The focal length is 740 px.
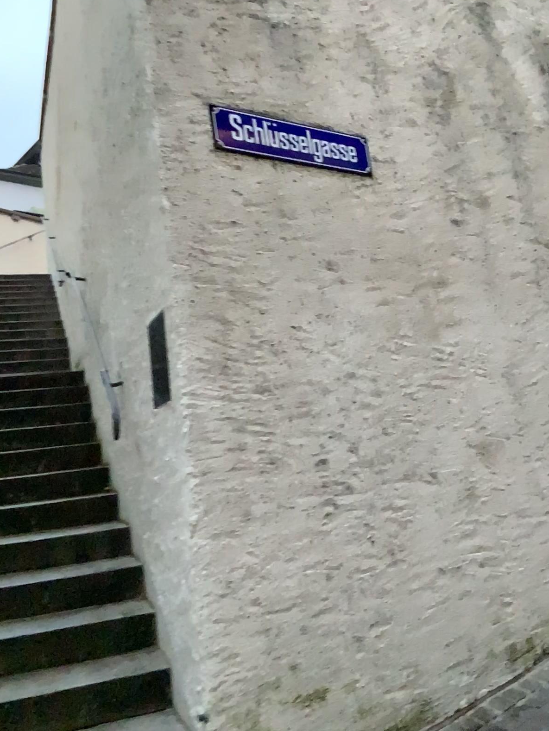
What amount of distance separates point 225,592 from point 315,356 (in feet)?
3.42

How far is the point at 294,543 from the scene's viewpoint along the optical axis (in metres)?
2.91

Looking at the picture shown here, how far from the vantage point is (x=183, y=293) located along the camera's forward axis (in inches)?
114

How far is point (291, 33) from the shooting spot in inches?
141

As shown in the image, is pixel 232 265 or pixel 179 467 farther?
pixel 232 265

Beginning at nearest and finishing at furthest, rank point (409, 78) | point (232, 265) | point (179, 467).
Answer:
point (179, 467) → point (232, 265) → point (409, 78)

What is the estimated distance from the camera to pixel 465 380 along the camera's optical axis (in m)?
3.68

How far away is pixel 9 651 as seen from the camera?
3266 mm

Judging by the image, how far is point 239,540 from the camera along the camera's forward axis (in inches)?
109

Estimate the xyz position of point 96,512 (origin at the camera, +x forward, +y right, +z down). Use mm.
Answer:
(4382, -1034, 855)

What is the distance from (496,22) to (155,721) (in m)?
4.38

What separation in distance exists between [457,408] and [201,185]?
5.36 feet

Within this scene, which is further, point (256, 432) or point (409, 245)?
point (409, 245)

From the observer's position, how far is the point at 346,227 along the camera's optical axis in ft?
11.3

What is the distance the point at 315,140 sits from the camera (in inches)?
136

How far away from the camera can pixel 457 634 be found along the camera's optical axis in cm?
327

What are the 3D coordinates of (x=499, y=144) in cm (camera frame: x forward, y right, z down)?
(432, 134, -131)

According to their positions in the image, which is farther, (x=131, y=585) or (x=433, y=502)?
(x=131, y=585)

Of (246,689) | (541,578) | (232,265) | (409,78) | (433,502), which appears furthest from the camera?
(409,78)

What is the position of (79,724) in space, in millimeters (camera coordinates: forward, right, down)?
(2954, -755, 1390)

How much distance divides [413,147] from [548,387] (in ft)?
4.94

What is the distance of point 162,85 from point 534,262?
235 centimetres

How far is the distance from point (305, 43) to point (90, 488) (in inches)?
112
